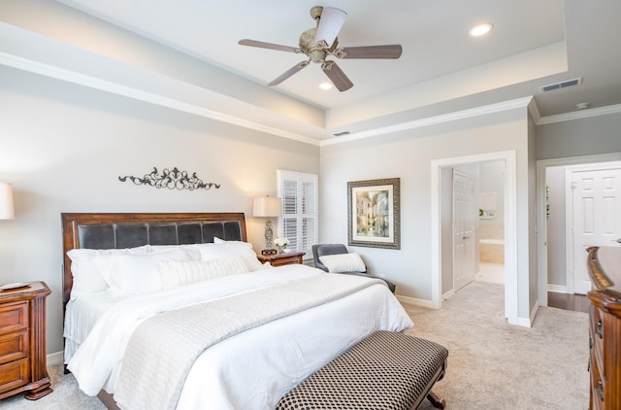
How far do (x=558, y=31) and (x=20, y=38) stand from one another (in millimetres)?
4502

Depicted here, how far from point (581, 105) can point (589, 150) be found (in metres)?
0.63

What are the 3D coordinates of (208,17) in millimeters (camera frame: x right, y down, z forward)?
(-871, -1590, 2656)

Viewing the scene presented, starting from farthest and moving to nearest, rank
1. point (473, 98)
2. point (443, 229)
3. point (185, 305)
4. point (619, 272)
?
point (443, 229) → point (473, 98) → point (185, 305) → point (619, 272)

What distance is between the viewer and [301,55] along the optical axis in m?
3.27

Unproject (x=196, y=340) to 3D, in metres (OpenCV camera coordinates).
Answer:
(-0.58, 0.69, 1.59)

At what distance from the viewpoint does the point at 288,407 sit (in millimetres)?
1513

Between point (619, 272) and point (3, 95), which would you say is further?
point (3, 95)

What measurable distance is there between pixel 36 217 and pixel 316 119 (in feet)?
11.6

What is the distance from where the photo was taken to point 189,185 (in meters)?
3.86

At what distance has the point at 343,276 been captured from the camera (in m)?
3.04

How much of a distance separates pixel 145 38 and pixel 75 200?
1.68 metres

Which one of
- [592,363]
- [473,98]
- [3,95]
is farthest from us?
[473,98]

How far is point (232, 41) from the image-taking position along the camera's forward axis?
3.01m

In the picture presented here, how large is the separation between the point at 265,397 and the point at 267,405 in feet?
0.12

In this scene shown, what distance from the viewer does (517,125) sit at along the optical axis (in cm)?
377

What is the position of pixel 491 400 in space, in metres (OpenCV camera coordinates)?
(1.34, 1.45, 2.32)

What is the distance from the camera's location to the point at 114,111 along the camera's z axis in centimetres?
325

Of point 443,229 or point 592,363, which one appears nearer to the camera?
point 592,363

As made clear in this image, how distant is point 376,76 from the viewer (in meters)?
3.75

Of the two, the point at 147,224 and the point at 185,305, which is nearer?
the point at 185,305

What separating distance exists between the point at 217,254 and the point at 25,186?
1764 millimetres

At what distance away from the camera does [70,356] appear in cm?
261
